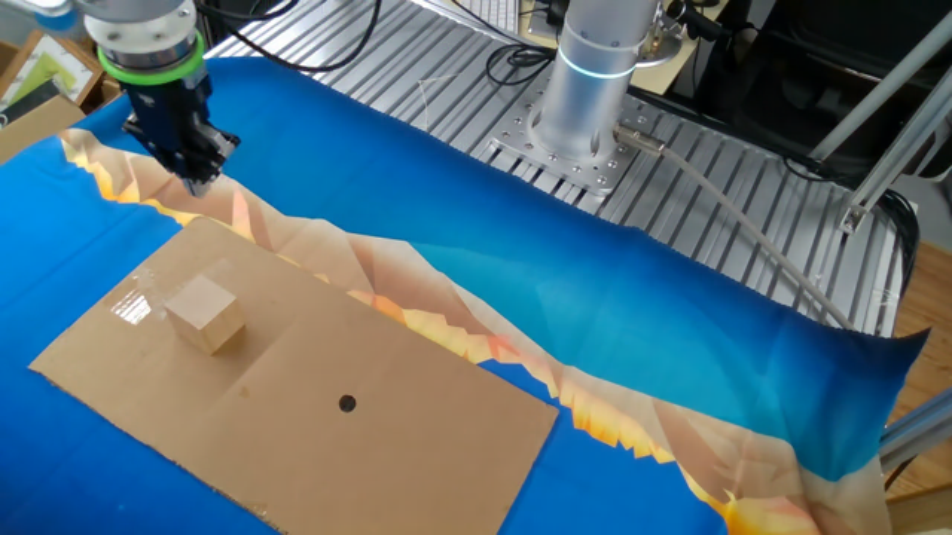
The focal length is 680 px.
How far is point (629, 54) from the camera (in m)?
0.999
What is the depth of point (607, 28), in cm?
95.7
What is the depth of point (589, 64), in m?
1.009
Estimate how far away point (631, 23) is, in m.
0.949
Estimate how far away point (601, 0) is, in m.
0.933
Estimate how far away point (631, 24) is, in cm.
95.2
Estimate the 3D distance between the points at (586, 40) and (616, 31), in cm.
4.6
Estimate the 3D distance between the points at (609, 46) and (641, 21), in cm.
5.5
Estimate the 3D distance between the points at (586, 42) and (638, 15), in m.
0.082
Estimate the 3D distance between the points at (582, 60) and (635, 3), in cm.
11.6
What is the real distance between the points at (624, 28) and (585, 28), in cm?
5.5
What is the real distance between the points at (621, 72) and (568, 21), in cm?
10.9
